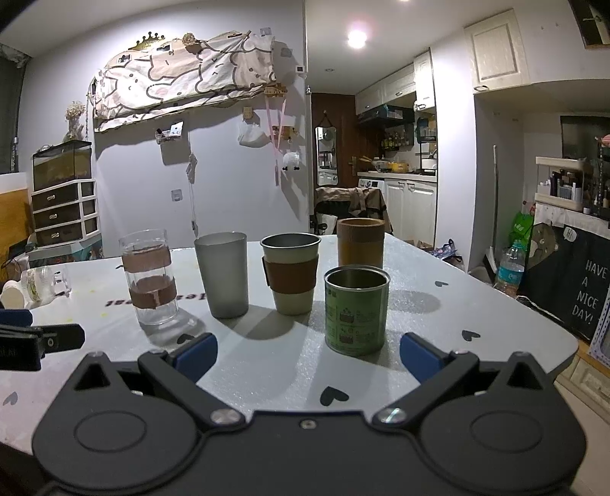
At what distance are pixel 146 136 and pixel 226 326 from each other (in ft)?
4.064

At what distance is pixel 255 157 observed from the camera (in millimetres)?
1277

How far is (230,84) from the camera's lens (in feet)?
3.604

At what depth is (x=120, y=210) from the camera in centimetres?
119.2

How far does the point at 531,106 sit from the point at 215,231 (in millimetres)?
2040

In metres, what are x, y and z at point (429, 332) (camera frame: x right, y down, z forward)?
(0.153, 0.087, 0.337)

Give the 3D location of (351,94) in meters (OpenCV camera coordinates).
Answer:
(0.517, -2.194, 3.171)

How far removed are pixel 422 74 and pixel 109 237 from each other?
243.1 centimetres

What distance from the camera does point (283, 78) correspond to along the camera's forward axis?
116.9 centimetres

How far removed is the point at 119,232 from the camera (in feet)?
4.014

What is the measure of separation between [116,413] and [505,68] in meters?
1.818

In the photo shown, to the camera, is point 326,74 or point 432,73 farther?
point 326,74

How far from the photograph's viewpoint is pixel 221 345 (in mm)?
326

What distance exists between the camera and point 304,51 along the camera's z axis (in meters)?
1.144

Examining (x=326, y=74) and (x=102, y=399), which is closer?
(x=102, y=399)

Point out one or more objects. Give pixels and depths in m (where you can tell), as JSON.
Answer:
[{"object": "white paper cup", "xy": [12, 294]}, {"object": "brown sleeve", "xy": [292, 272], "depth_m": 0.371}, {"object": "grey tumbler", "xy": [222, 274], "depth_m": 0.368}, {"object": "clear ribbed cup", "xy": [44, 284]}, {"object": "brown cylinder cup", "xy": [360, 243], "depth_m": 0.394}, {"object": "green tin", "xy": [355, 309], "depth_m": 0.285}]

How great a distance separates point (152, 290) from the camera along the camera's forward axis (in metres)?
0.354

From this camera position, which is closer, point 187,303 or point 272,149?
point 187,303
